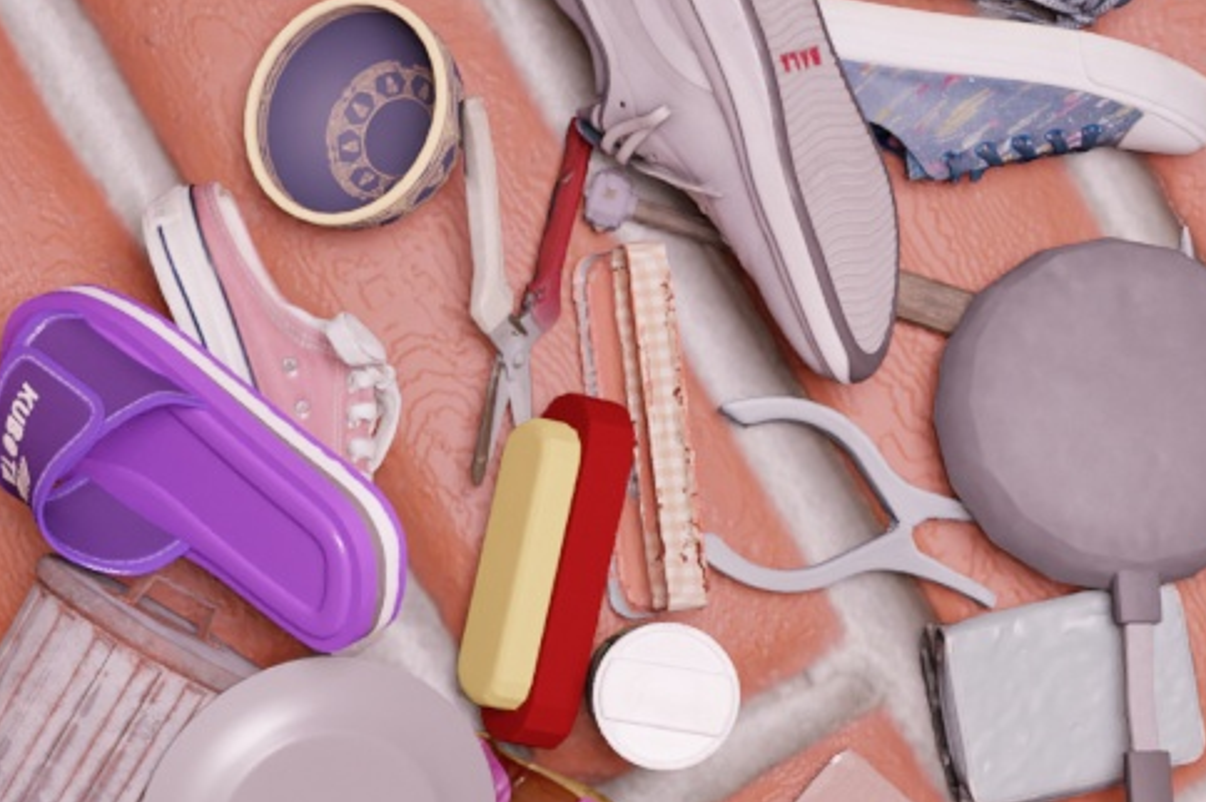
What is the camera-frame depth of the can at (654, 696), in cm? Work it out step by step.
Opposite edges: (587, 696), (741, 696)
Actual size across the line of sight ≈ 7.4 cm
Size in pixels = 741 - 587 = 154 px
Focal length ≈ 2290 px
Depth = focal length · actual size / size in pixels = 2290 · 7.4 / 154 = 110.0 cm
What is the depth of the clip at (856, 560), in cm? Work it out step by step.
Opposite edges: (709, 567), (982, 584)
Actual size across the line of sight ≈ 13.8 cm
Size in pixels = √((982 - 709)² + (584 - 567)²) = 274 px
Depth = focal length · actual size / size in pixels = 2290 · 13.8 / 274 = 115.3 cm
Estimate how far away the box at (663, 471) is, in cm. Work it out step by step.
Opposite edges: (618, 243), (666, 614)
Actual size across the line of sight ≈ 18.5 cm
Size in pixels = √((666 - 618)² + (614 - 243)²) = 374 px
Depth = focal length · actual size / size in pixels = 2290 · 18.5 / 374 = 113.3 cm
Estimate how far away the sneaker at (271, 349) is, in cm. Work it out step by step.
Opposite edges: (151, 208), (394, 442)
Actual size across the line of sight ≈ 16.2 cm
Size in pixels = √((394 - 151)² + (442 - 208)²) = 337 px
Depth = focal length · actual size / size in pixels = 2290 · 16.2 / 337 = 110.1 cm
